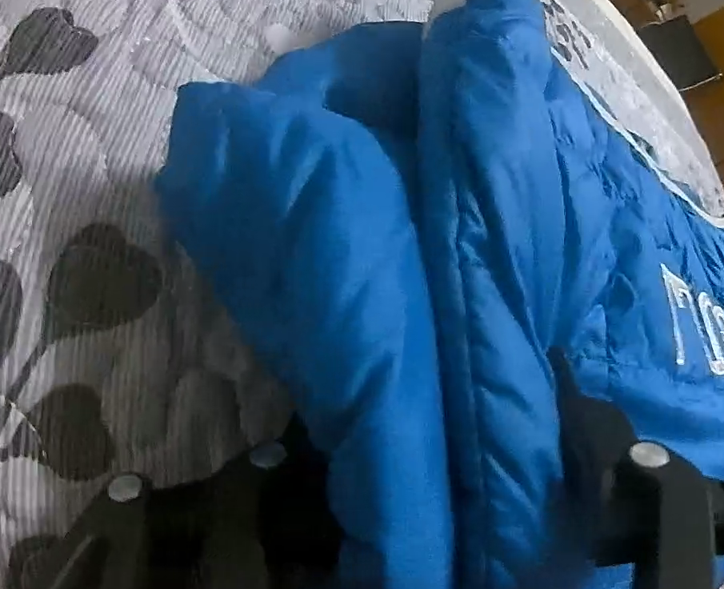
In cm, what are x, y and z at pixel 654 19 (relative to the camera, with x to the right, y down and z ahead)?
(136.3, -132.2, 178.0)

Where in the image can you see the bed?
(55,40)

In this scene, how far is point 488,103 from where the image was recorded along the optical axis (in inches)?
3.97

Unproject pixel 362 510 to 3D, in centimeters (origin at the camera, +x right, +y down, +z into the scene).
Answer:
(-0.1, 3.5, 7.4)

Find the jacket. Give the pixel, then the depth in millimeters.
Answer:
(495,280), 92 millimeters

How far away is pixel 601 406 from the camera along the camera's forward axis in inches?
3.47

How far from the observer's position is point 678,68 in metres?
1.591

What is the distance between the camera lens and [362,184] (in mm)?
89

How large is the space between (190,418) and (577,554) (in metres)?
0.085

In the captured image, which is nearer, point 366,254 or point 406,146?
point 366,254

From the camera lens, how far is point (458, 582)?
7.6 centimetres

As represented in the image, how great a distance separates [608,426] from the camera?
3.23 inches

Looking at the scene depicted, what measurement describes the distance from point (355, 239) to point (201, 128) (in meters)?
0.038

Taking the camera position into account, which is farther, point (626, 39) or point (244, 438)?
point (626, 39)

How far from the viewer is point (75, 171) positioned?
0.100 meters

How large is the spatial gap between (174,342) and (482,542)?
0.252 ft

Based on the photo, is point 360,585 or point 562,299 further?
point 562,299

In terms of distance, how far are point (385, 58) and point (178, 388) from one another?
0.103 m

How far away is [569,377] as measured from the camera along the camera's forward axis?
0.095 m
